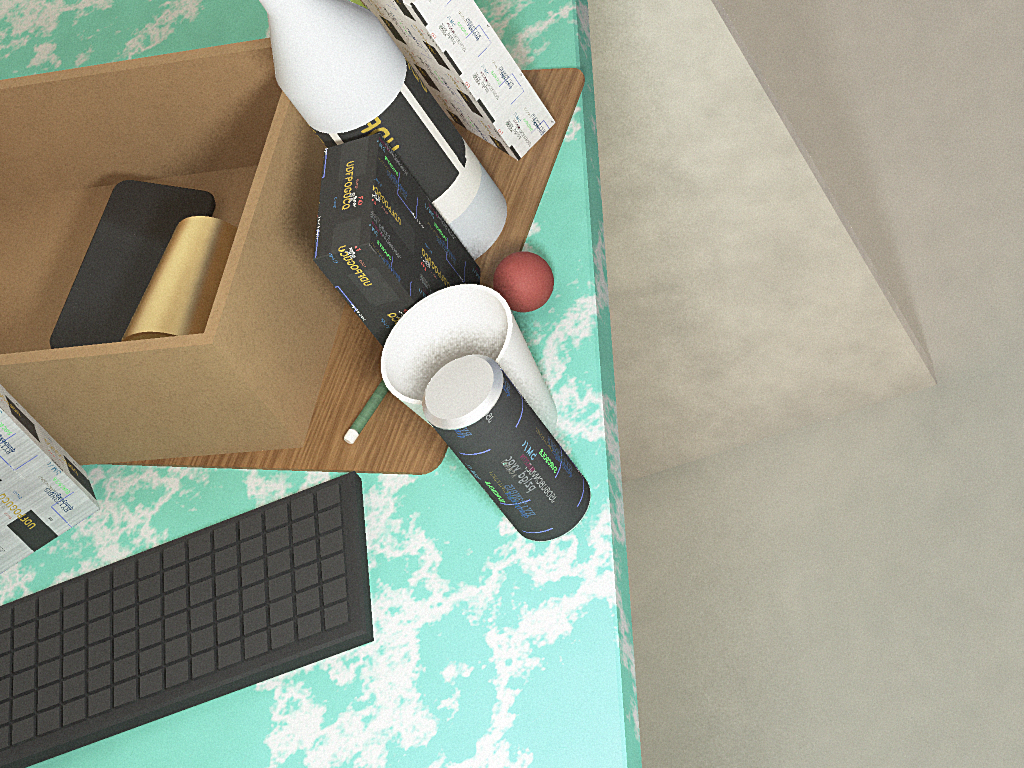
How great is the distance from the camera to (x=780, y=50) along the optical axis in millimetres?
3256

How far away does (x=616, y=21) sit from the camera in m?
2.513

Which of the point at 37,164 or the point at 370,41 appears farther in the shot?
the point at 37,164

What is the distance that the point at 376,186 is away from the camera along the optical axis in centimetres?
189.1

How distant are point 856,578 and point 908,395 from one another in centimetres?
20.5

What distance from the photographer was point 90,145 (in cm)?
220.4

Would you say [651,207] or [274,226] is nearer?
[274,226]

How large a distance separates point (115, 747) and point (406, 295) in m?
0.342

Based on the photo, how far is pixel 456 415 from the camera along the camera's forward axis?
176.7cm

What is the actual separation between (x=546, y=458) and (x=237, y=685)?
255 mm

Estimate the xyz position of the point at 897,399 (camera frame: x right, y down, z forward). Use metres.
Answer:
(0.371, 0.015, 2.909)

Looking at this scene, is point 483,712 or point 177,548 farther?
point 177,548

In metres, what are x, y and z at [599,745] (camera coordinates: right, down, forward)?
(0.051, 0.210, 1.754)

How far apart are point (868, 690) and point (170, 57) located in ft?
3.217

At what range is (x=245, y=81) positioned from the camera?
209.9cm

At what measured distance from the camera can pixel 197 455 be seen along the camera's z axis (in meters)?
2.037

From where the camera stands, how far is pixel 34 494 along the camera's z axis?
202.3 centimetres
